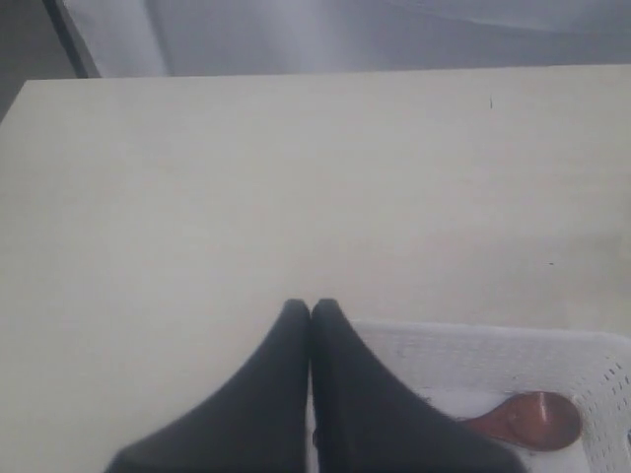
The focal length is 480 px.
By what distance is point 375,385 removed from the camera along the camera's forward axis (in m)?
0.077

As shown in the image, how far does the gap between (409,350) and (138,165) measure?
0.356 metres

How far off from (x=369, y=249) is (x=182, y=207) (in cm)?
19.1

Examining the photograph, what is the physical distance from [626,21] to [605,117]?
1.549ft

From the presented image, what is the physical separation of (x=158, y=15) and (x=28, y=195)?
50.7 centimetres

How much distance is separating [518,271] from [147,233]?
0.341 meters

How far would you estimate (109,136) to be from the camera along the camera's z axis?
0.558 m

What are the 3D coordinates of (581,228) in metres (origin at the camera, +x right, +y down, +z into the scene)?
(0.248, 0.012, 0.454)

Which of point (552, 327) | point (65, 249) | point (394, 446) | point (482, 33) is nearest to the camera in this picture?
point (394, 446)

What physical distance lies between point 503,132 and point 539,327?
24.1 centimetres

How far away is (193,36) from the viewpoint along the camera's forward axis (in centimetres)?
91.4

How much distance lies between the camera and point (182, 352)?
38.7 centimetres

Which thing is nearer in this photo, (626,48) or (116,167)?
(116,167)

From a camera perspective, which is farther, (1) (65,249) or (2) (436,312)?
(1) (65,249)

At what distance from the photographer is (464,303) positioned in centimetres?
40.8

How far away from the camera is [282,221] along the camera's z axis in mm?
471

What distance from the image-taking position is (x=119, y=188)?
505mm

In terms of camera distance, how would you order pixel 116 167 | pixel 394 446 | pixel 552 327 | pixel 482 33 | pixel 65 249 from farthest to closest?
pixel 482 33
pixel 116 167
pixel 65 249
pixel 552 327
pixel 394 446

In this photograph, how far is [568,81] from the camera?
0.604 meters

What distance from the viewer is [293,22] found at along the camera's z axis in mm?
896

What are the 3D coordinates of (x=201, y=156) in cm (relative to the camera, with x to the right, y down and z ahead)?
(-12.3, -6.5, 53.4)

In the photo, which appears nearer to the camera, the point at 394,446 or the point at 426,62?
the point at 394,446

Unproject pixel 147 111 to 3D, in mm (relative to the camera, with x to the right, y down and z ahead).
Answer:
(-200, -124, 585)
